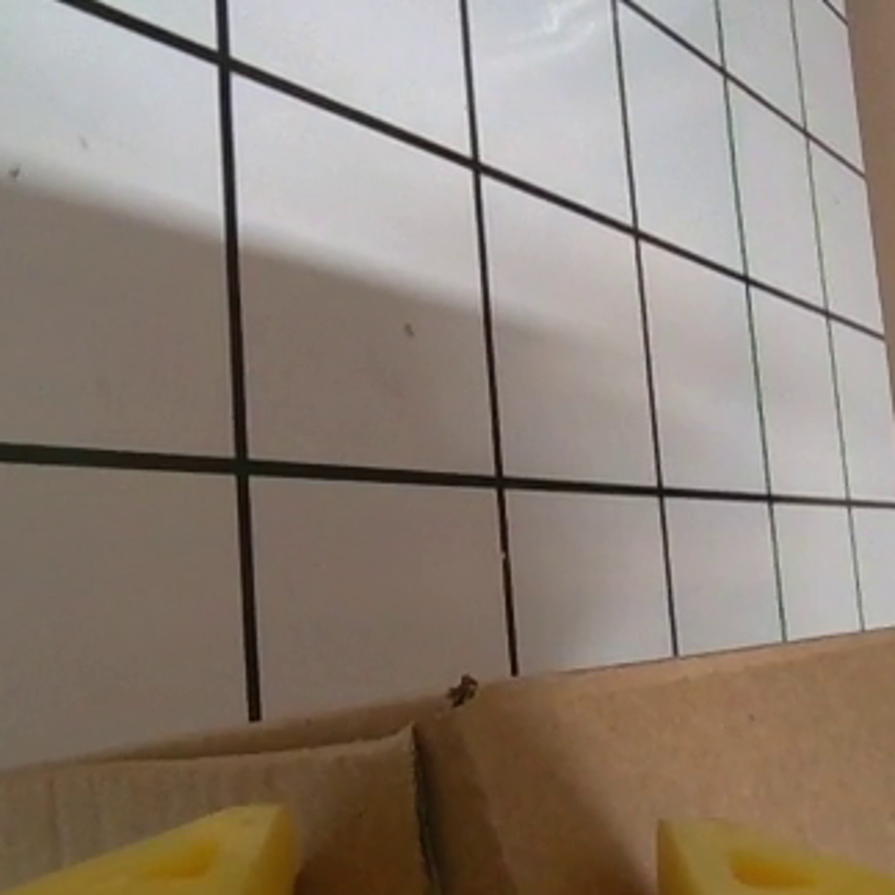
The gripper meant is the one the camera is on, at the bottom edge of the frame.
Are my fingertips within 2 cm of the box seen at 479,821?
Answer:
Yes.
